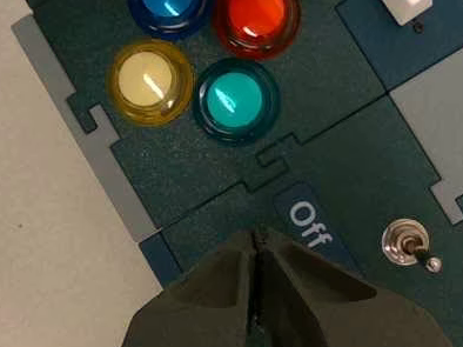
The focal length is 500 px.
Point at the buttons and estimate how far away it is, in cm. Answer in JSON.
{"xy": [235, 99], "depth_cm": 17.7}
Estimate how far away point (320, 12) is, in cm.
18.4
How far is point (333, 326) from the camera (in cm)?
8.0
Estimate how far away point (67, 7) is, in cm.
19.1
